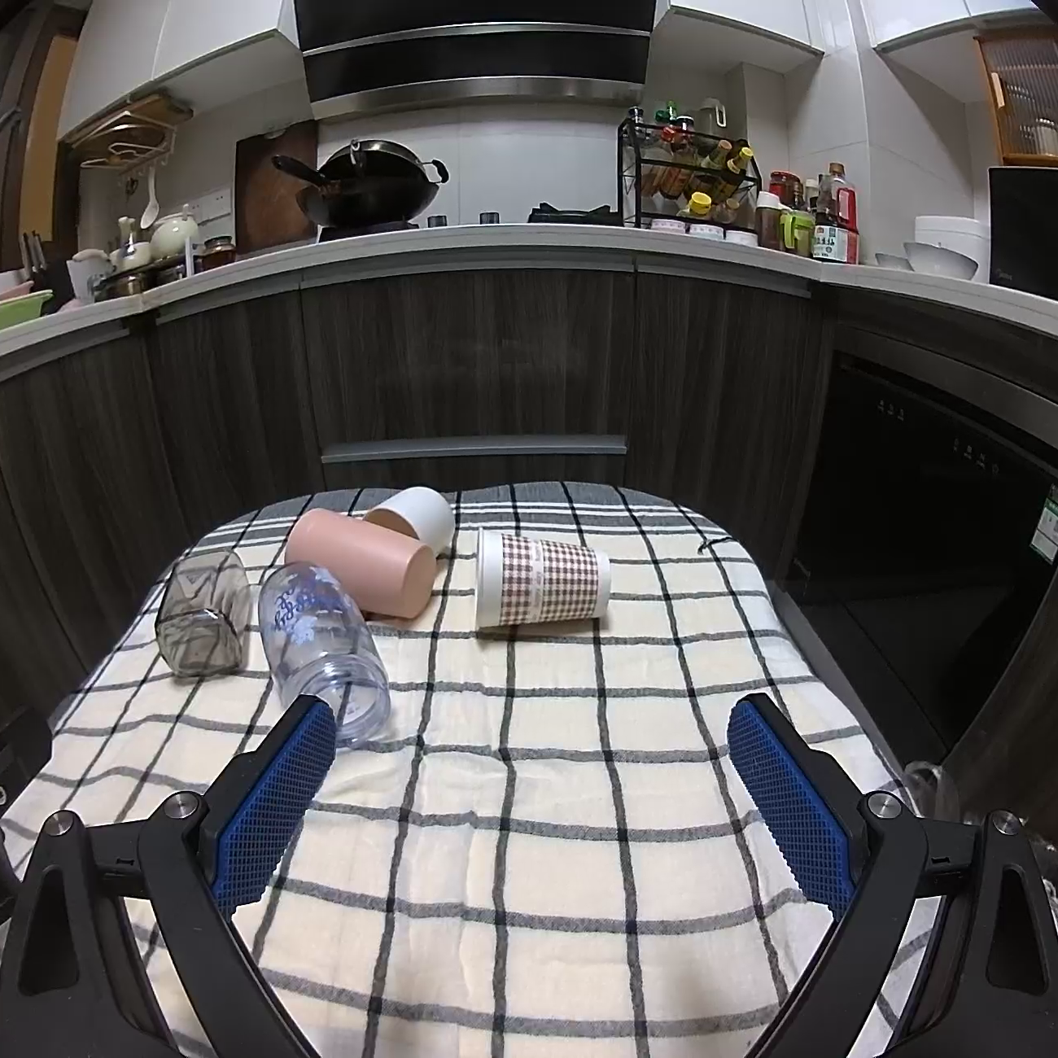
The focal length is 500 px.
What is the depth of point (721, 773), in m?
0.247
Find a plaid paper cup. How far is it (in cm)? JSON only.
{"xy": [526, 582], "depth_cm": 33.1}
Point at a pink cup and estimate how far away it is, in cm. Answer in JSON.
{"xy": [382, 567], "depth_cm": 34.2}
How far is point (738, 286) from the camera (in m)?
0.745
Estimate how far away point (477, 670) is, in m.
0.327
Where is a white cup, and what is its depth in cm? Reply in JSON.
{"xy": [417, 512], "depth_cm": 39.7}
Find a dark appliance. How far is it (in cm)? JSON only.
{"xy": [946, 487], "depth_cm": 52.1}
